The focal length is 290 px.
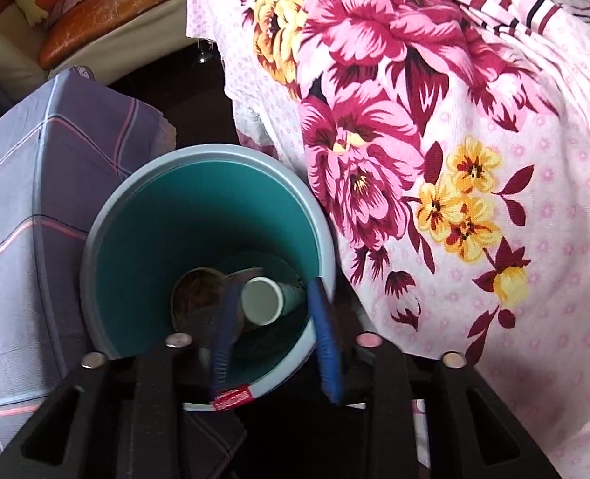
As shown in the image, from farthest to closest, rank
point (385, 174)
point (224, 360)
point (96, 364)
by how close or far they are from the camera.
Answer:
point (385, 174)
point (224, 360)
point (96, 364)

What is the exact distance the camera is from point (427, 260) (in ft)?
0.432

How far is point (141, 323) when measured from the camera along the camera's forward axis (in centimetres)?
28.0

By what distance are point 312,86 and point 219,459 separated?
39.7 centimetres

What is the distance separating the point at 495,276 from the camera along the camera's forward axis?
0.331 ft

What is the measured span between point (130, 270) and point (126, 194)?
88mm

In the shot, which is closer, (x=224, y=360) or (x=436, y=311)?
(x=224, y=360)

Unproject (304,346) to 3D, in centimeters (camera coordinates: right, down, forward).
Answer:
(0.7, 7.6, 19.3)

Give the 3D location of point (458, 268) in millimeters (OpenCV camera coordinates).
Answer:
(74, 14, 113)

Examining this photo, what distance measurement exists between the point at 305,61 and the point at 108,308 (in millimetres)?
276

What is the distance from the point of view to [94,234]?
0.231 m

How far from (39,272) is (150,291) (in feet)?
0.512

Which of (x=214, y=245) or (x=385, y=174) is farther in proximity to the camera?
(x=214, y=245)

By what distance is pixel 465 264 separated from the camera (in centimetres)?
11.0

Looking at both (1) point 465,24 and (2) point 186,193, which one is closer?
(1) point 465,24

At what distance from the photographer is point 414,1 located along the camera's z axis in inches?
5.22

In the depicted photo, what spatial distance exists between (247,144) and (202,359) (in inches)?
17.23

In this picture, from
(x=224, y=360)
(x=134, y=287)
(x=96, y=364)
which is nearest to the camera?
(x=96, y=364)

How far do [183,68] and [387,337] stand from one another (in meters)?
1.250

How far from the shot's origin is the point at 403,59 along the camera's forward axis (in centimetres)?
12.3

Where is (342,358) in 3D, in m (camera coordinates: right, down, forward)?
(0.014, 0.035, 0.078)

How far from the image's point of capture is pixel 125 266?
0.273 metres

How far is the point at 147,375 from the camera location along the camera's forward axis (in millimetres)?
61
